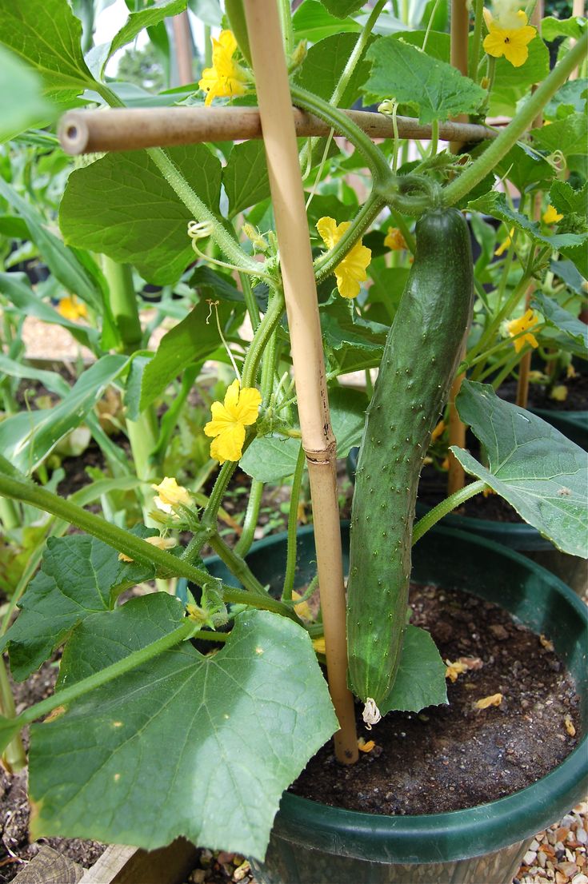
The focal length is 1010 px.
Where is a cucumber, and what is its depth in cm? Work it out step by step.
Position in the image: (404, 445)
Opposite edges: (372, 718), (446, 209)
Size in pixels = √((446 − 372)² + (718 − 209)²) = 514 px
True size ≈ 30.9 cm
Depth = focal length × true size ÷ size in pixels = 1010 × 30.9 ÷ 514 = 60.7 cm
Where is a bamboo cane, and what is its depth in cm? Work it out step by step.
Position in the image: (221, 128)
Opposite edges: (58, 132), (494, 132)
Size in pixels = 494 − 58 = 436 px
True size ≈ 20.3 cm
Depth = focal length × true size ÷ size in pixels = 1010 × 20.3 ÷ 436 = 47.0 cm
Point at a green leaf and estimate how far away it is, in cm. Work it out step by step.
Position in the image: (181, 734)
Opposite edges: (32, 790), (324, 681)
Size in pixels = √((324 − 32)² + (790 − 681)²) = 312 px
True size ≈ 16.6 cm
Depth = focal length × true size ÷ size in pixels = 1010 × 16.6 ÷ 312 = 53.7 cm
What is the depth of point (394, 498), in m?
0.607
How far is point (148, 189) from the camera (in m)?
0.686
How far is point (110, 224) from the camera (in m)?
0.726
